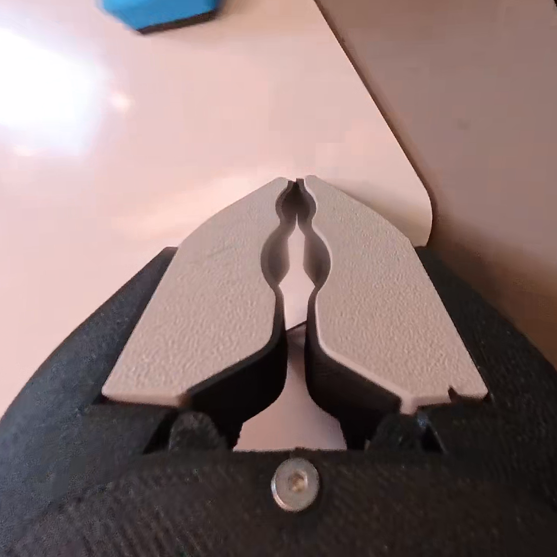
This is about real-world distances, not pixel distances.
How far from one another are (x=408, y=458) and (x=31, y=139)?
227mm

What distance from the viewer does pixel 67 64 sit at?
19.1cm

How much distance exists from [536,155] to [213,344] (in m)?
0.110

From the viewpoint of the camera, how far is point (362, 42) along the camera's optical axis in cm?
13.2

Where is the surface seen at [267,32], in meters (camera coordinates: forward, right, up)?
(0.146, -0.005, 0.099)

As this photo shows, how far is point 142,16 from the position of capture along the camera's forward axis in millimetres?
152

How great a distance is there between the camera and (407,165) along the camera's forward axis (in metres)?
0.129

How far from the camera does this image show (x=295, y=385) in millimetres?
154

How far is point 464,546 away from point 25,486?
0.055 meters

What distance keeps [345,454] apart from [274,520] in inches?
0.46

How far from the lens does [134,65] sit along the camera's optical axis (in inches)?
6.84

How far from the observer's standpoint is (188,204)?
167 millimetres

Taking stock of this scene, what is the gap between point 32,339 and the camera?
0.209 metres

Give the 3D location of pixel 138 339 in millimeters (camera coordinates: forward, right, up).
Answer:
(77, -25, -10)

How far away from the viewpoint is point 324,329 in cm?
7.8

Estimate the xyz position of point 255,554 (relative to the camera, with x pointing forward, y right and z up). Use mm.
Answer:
(50, -2, -30)
